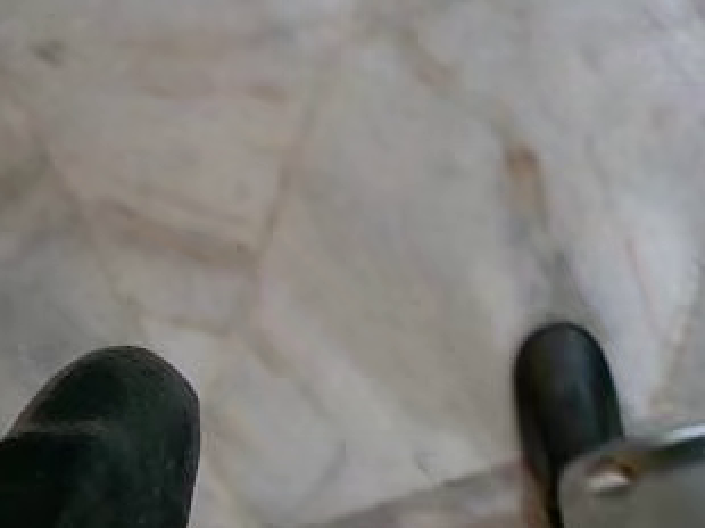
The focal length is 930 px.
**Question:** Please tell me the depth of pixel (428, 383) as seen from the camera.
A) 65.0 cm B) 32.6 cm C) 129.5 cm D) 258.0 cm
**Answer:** A)

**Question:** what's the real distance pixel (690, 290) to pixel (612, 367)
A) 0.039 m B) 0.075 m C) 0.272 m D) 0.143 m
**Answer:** B)

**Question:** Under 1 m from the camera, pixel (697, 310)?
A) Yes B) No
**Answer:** A)

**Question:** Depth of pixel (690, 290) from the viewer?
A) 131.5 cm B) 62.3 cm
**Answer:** B)

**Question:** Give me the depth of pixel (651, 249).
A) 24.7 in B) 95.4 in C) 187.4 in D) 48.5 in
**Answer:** A)

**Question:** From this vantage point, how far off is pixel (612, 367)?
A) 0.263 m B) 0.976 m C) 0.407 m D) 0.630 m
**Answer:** D)

